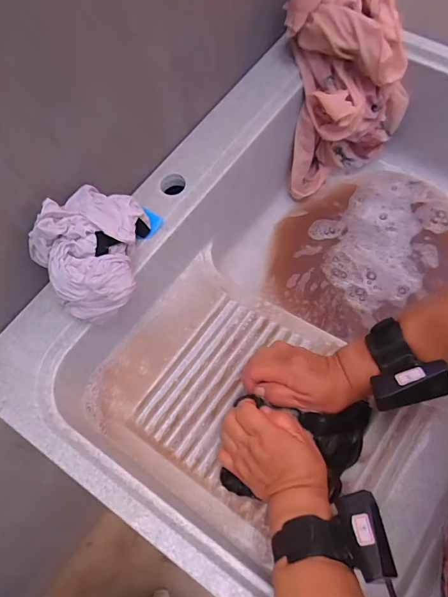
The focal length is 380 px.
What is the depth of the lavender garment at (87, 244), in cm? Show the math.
Opposite edges: (87, 184), (87, 320)
Actual size ~ 15.6 cm
Size in the image = 320 - 184 = 136 px
Depth = focal length * actual size / size in the image = 380 * 15.6 / 136 = 43.6 cm
